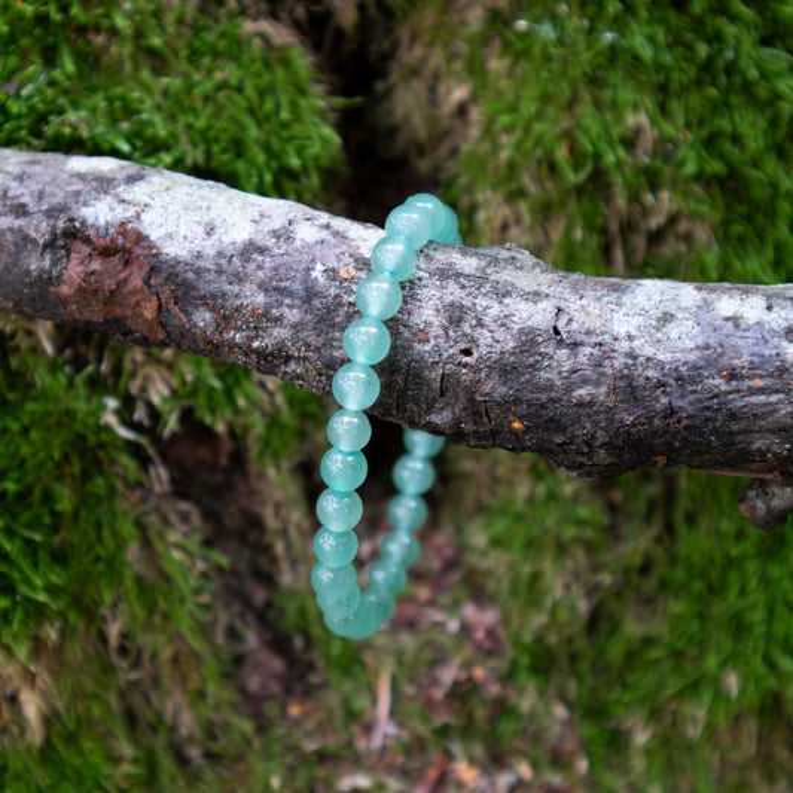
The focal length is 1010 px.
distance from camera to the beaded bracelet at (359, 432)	6 in
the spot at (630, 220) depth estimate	8 in
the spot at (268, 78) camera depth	8 in
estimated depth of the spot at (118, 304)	6 in
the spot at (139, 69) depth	8 in
